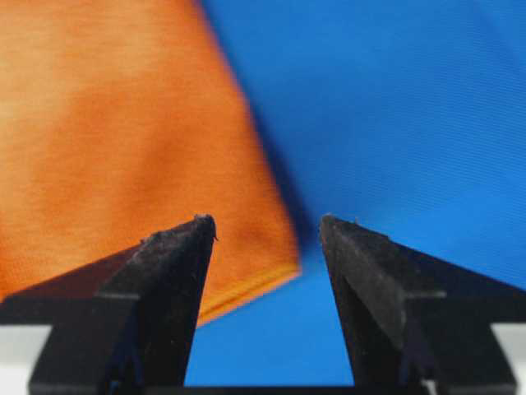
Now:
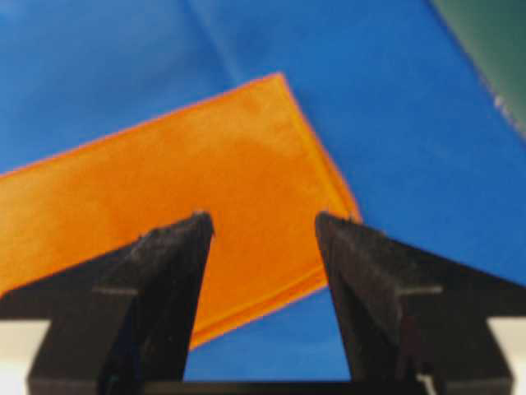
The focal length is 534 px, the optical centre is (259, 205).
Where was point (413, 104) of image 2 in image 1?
out of view
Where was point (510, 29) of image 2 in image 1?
out of view
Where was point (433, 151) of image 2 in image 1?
out of view
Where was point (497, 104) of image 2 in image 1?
out of view
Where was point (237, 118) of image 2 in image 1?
out of view
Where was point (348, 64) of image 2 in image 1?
out of view
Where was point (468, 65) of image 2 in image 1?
out of view
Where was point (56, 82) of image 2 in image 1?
out of view
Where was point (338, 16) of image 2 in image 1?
out of view
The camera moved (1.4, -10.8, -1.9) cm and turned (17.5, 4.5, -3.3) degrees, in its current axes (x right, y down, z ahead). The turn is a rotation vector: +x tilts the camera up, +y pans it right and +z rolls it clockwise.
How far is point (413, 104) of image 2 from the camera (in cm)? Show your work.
Match in image 1: out of view, so can't triangulate
Estimated depth ≈ 37.6 cm
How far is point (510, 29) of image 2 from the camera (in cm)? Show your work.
Match in image 1: out of view, so can't triangulate
Estimated depth ≈ 40.3 cm
